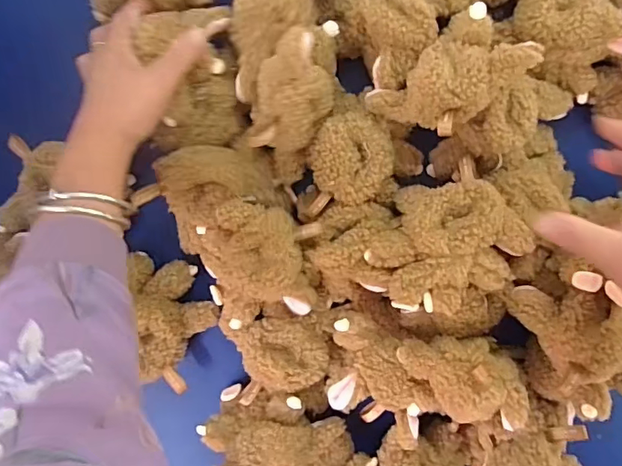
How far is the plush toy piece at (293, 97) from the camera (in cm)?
40.9
